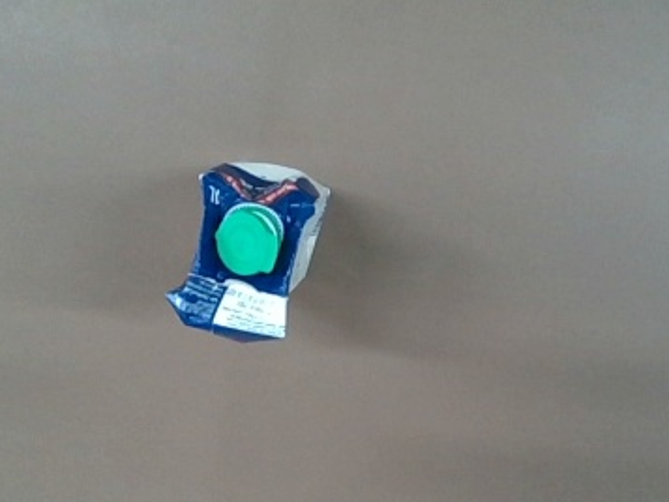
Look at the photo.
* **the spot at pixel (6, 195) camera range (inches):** 21.5
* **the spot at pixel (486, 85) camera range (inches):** 20.9
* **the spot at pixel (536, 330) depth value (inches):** 21.9
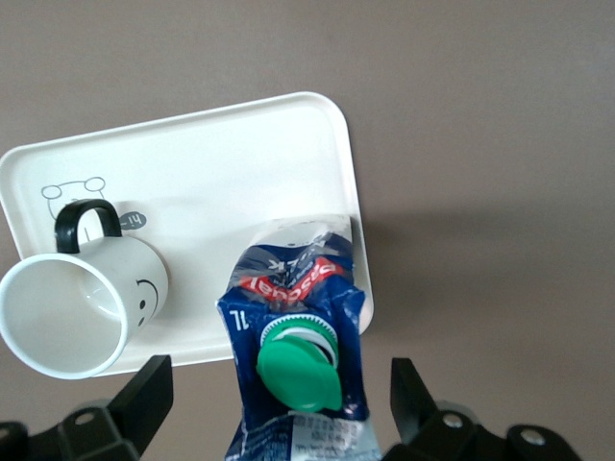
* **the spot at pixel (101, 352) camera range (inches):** 10.8
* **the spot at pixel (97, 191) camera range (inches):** 12.9
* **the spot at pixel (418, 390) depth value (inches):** 4.8
